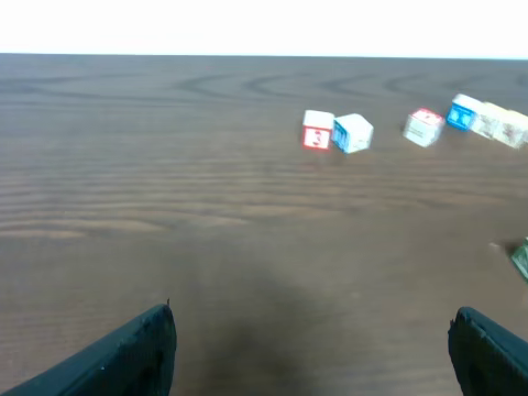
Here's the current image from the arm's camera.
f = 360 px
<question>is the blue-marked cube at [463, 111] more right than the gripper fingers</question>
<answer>yes</answer>
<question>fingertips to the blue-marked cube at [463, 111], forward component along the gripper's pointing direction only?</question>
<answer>About 37.8 cm.</answer>
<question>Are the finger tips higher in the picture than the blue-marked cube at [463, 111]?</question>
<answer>No.</answer>
